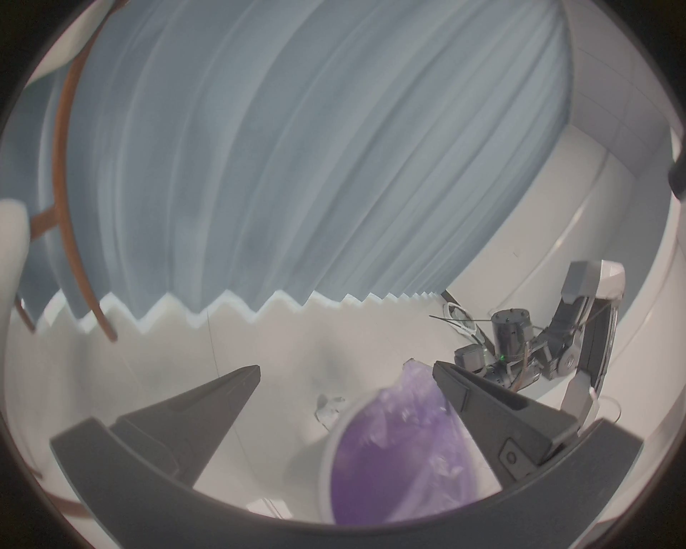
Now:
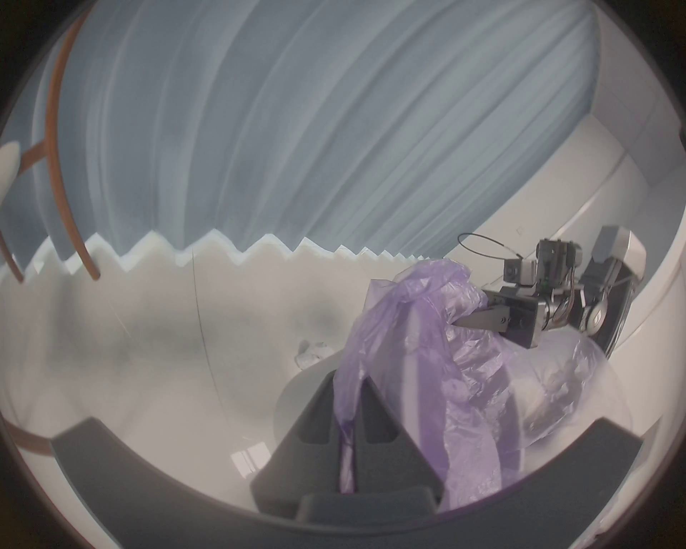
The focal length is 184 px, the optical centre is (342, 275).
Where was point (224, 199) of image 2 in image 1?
[237, 264]
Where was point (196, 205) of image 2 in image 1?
[211, 272]
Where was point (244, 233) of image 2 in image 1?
[257, 295]
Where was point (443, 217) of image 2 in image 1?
[442, 255]
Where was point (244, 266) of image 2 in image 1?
[257, 323]
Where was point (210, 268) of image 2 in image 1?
[225, 328]
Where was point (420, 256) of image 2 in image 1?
[423, 292]
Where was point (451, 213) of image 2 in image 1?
[448, 250]
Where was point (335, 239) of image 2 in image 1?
[341, 289]
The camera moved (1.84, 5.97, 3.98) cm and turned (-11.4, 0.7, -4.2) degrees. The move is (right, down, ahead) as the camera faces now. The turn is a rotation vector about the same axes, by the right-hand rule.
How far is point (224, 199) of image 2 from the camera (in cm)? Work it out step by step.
Match in image 1: (237, 264)
Lens distortion: too large to triangulate
Depth ≈ 45.2 cm
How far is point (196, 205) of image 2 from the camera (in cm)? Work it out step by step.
Match in image 1: (211, 272)
Lens distortion: too large to triangulate
Depth ≈ 37.5 cm
